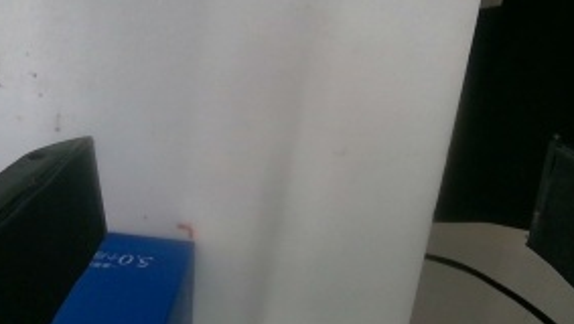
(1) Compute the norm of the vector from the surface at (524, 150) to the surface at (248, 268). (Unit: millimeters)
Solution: 251 mm
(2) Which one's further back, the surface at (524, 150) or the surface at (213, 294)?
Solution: The surface at (524, 150)
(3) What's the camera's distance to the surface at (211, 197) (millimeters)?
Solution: 258 mm
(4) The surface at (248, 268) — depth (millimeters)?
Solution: 274 mm
